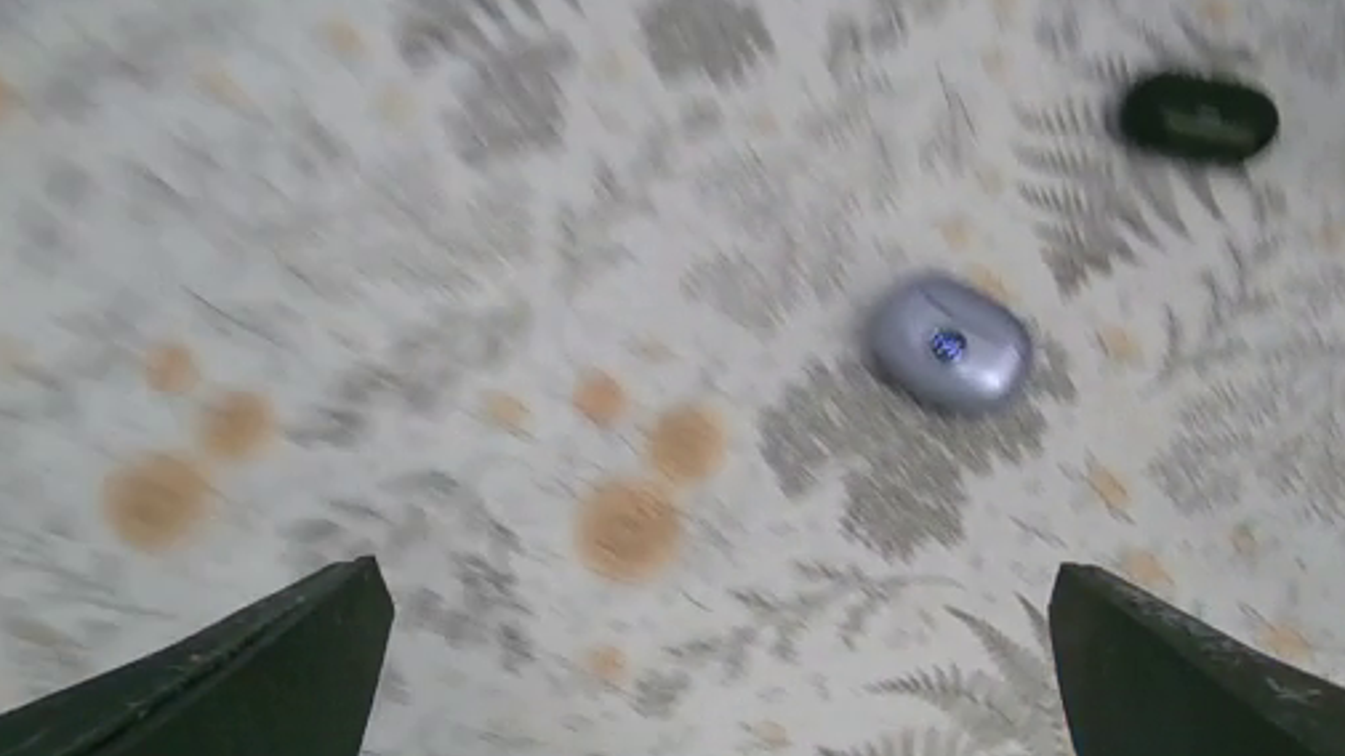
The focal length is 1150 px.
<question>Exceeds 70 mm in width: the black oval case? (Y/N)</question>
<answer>N</answer>
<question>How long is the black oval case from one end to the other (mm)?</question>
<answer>66</answer>
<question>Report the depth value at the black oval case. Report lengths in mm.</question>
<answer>479</answer>
